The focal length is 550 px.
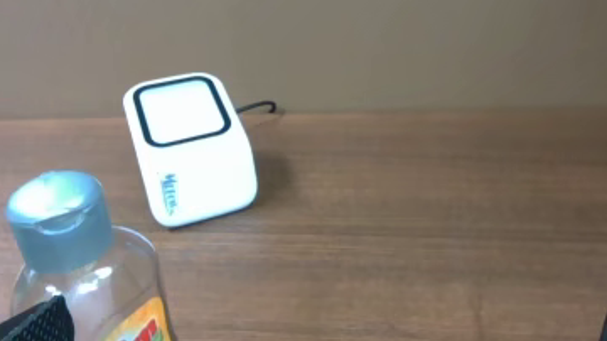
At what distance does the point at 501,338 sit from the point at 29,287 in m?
0.26

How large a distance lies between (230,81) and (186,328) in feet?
1.11

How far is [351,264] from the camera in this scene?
40.1 cm

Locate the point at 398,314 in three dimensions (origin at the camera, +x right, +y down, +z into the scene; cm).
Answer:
(6.2, 9.2, 35.4)

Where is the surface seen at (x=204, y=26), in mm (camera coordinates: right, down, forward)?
(-108, -159, 600)

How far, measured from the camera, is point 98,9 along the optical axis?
1.986 feet

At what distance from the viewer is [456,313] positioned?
1.152 feet

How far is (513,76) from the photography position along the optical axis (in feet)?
1.92

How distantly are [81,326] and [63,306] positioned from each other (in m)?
0.12

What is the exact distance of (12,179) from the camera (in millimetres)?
552

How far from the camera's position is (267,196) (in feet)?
1.60

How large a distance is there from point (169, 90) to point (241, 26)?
5.56 inches

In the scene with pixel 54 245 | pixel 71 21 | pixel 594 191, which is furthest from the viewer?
pixel 71 21

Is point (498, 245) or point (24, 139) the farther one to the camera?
point (24, 139)

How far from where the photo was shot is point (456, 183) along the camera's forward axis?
48.3 cm

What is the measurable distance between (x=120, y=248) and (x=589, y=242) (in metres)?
0.34

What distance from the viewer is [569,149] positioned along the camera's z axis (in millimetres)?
516

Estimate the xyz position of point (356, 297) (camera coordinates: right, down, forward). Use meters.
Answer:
(0.036, 0.085, 0.371)

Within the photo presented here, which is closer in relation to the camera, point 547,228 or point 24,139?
point 547,228

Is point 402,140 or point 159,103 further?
point 402,140

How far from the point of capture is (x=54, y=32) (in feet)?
2.06

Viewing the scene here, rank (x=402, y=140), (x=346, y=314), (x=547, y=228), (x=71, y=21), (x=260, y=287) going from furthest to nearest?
(x=71, y=21)
(x=402, y=140)
(x=547, y=228)
(x=260, y=287)
(x=346, y=314)

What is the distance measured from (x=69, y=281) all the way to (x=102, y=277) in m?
0.01
